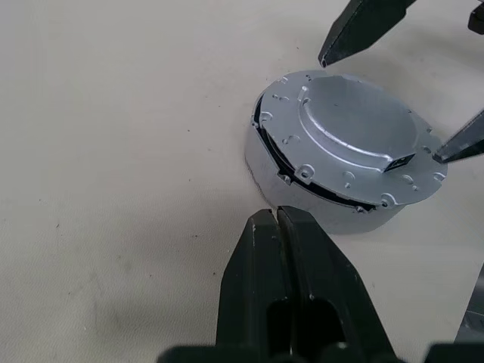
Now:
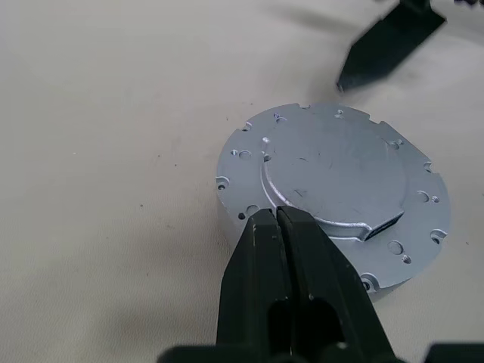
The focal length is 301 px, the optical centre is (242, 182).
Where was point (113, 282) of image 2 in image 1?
[147, 190]
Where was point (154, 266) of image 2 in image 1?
[184, 185]
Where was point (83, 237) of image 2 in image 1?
[125, 150]
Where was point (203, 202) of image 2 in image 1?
[234, 143]
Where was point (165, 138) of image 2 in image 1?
[208, 86]
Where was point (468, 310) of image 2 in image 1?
[453, 276]
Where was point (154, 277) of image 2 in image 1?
[183, 193]
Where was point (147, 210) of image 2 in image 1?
[183, 140]
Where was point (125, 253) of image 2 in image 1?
[159, 170]
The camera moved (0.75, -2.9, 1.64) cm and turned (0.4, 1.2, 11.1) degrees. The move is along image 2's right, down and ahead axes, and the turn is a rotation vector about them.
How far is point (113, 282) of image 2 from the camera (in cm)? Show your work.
Same point in image 1: (147, 190)
Lens distortion: small
With the camera's turn undone = (147, 190) rotated by (-0.4, -1.2, -11.1) degrees = (144, 211)
Shift in y = 211 − 282 = -71 px
Pixels from centre = 211 − 182 = 29 px
Depth = (focal length × move down − pixels from centre × move ahead) / shift = (301 × (-2.9) − 29 × 1.64) / (-71) = (-872.9 − 47.56) / (-71) = -920.46 / (-71) = 13.0 cm
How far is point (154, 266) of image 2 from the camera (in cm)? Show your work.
Same point in image 1: (184, 185)
Lens distortion: small
With the camera's turn undone = (184, 185) rotated by (-0.4, -1.2, -11.1) degrees = (179, 199)
Shift in y = 199 − 266 = -67 px
Pixels from centre = 199 − 182 = 17 px
Depth = (focal length × move down − pixels from centre × move ahead) / shift = (301 × (-2.9) − 17 × 1.64) / (-67) = (-872.9 − 27.88) / (-67) = -900.78 / (-67) = 13.4 cm
